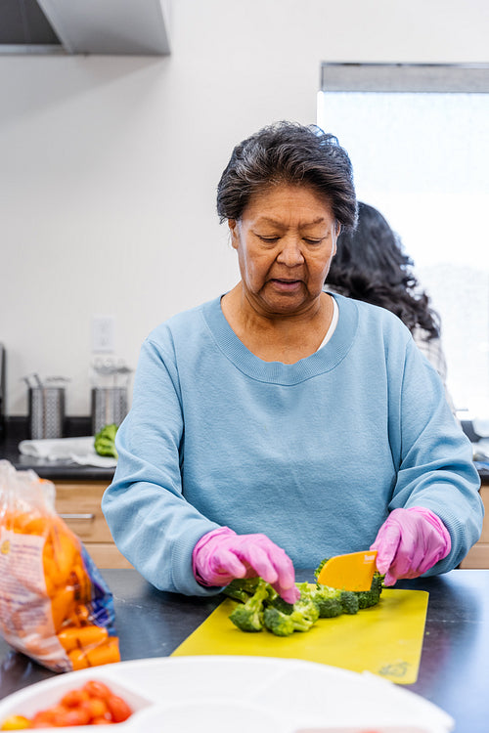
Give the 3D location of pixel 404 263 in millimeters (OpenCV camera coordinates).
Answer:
(502, -324, 2271)

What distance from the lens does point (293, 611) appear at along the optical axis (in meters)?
0.87

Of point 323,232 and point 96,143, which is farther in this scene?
point 96,143

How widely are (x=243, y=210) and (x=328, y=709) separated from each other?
0.81 m

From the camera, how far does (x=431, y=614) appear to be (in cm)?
92

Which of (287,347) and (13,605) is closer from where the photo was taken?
(13,605)

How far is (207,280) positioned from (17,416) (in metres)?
0.86

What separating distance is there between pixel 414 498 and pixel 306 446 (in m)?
0.20

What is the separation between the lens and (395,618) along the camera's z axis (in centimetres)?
91

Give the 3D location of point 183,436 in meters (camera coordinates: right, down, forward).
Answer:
(-0.10, 0.12, 1.22)

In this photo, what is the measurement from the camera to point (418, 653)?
2.60 ft

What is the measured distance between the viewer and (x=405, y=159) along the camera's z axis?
272 centimetres

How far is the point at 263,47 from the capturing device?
102 inches

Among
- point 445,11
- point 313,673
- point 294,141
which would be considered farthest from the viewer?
point 445,11

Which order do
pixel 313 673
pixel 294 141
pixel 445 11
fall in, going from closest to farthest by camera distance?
1. pixel 313 673
2. pixel 294 141
3. pixel 445 11

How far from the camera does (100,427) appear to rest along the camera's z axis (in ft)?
8.27

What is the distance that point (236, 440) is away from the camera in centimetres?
120

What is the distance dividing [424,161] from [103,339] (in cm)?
137

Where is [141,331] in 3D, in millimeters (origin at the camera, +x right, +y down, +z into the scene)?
(-376, -126, 2635)

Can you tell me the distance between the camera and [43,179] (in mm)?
2623

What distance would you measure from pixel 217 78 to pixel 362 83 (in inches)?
21.0

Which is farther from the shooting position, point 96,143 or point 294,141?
point 96,143

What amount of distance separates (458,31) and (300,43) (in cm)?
56
